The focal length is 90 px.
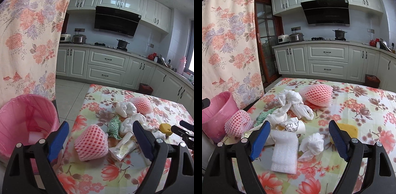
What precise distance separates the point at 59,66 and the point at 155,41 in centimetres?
236.7

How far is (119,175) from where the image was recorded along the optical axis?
0.560 feet

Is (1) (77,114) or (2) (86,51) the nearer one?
(1) (77,114)

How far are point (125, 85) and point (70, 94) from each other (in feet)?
3.57

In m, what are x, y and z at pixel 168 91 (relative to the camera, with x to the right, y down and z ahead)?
(1.061, -0.084, 1.080)

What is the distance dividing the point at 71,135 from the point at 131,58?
166.4 cm

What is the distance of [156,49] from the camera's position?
5.704 ft

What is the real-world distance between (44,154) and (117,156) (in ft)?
0.62

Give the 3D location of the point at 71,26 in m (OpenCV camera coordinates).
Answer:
(-0.654, -1.751, 1.736)

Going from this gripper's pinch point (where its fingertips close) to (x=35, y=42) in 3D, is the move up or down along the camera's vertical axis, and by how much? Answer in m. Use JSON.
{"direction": "up", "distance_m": 0.315}

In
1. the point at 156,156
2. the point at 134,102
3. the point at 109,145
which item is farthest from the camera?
the point at 134,102

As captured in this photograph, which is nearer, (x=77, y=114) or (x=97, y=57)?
(x=77, y=114)

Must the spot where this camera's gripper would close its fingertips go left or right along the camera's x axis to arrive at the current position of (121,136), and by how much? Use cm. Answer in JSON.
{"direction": "right", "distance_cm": 7.3}

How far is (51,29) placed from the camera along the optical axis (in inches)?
15.72

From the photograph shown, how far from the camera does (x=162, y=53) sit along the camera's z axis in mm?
1524

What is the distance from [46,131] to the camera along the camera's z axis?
0.35 metres

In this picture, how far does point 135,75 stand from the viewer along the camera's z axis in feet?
5.50

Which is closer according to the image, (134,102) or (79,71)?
(134,102)

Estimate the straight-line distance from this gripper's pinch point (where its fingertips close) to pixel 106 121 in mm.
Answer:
215

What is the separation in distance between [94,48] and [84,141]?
1.65 meters

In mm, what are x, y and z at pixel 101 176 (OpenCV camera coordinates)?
(10, 201, 169)

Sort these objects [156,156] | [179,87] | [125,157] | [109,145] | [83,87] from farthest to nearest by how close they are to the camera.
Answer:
1. [83,87]
2. [179,87]
3. [109,145]
4. [125,157]
5. [156,156]

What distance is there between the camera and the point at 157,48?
1.72 metres

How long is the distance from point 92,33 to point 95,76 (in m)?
1.10

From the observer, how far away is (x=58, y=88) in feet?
5.33

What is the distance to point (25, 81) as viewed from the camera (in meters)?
0.33

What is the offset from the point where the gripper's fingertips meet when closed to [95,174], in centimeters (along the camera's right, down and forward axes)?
(-1.1, 16.0, 4.1)
